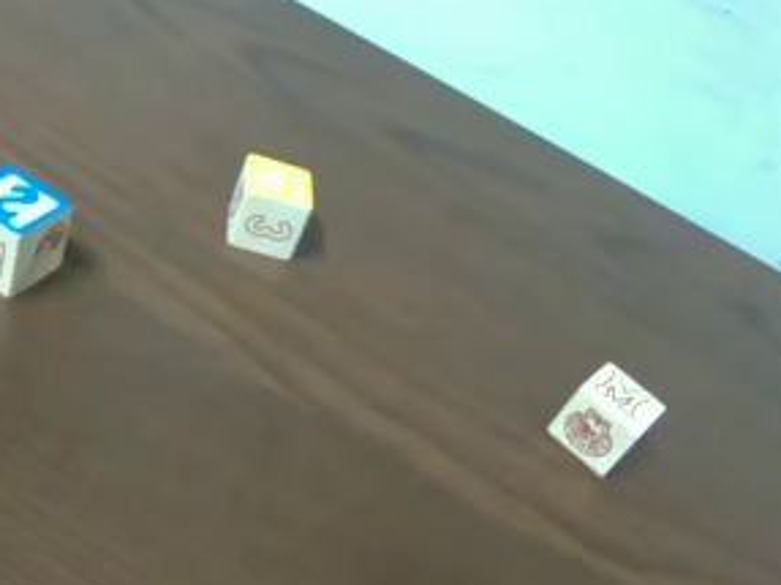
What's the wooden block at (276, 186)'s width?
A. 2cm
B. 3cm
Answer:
B
